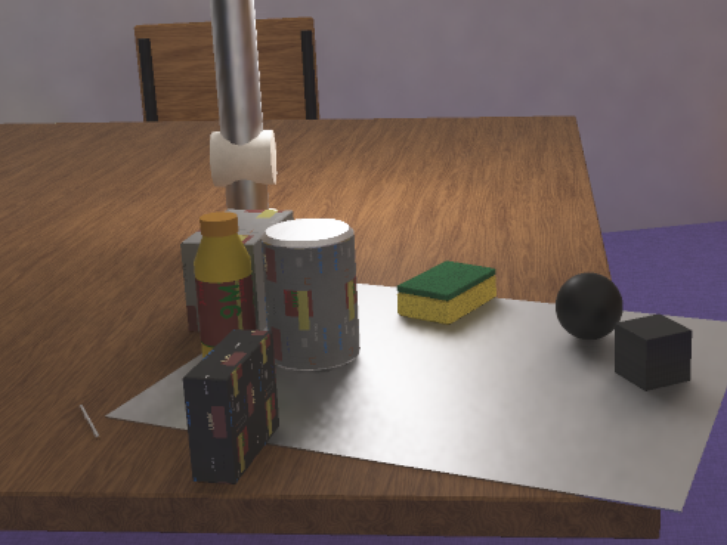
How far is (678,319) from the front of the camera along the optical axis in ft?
3.172

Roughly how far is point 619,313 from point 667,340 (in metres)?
0.093

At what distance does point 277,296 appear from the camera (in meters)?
0.886

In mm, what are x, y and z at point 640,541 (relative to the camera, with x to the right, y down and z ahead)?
(492, 479, 1972)

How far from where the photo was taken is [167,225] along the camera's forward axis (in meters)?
1.360

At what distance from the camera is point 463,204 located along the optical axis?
1.388 meters

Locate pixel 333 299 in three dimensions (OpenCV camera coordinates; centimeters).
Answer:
(-2.3, 2.1, 88.1)

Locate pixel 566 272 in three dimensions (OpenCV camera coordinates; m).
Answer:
(0.204, 0.000, 1.112)

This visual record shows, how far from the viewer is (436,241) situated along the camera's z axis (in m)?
1.239

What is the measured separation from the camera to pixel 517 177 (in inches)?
59.51

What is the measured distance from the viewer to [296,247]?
2.834 ft

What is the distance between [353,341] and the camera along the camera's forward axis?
0.908 metres

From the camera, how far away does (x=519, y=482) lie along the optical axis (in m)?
0.711
